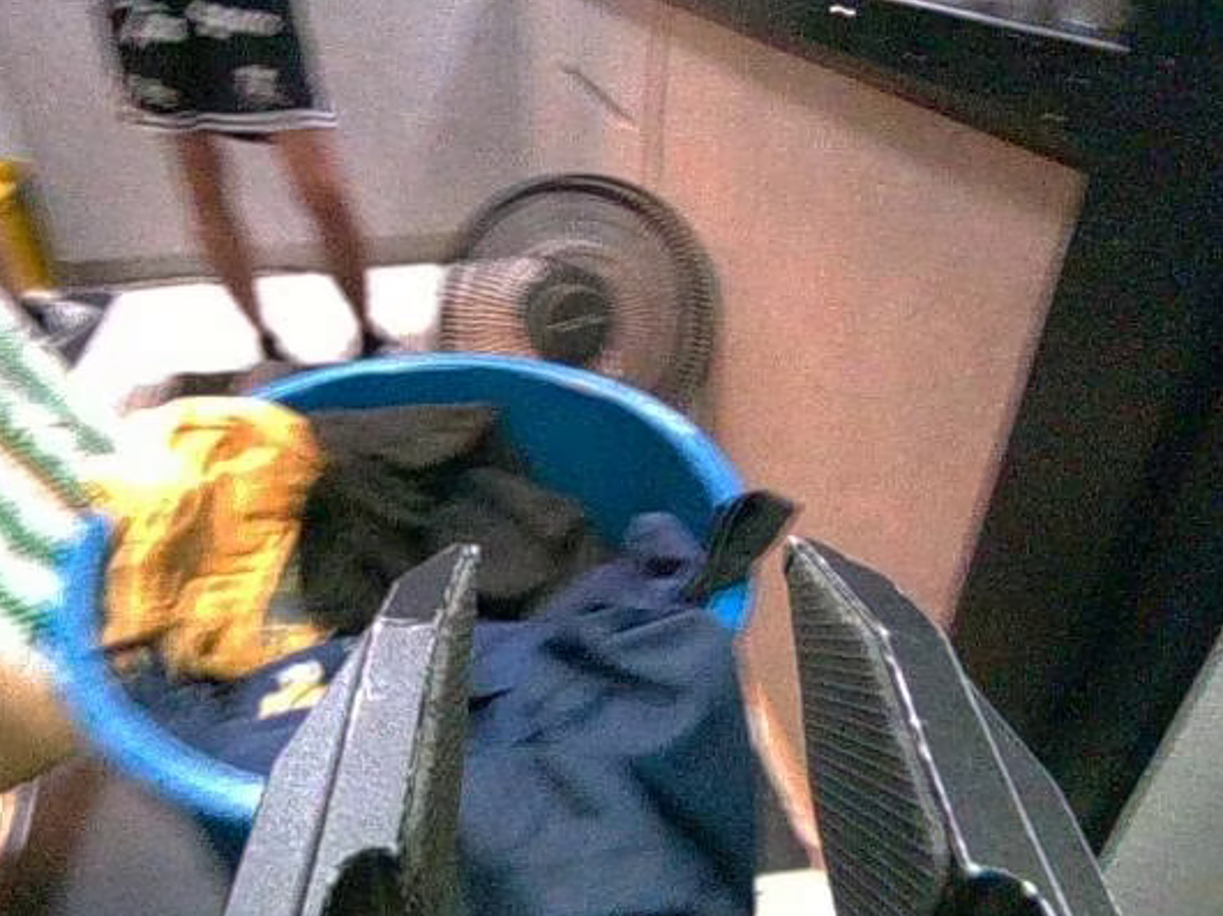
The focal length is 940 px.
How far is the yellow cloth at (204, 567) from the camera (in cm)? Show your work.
Physical span ≈ 14.3 cm
Edge pixels: (204, 398), (204, 674)
Apparent span = 674 − 398 = 276 px
Depth = focal length × physical span / apparent span = 940 × 14.3 / 276 = 48.7 cm
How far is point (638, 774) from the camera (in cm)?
30.4
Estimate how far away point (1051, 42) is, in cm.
50.7
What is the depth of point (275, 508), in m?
0.514
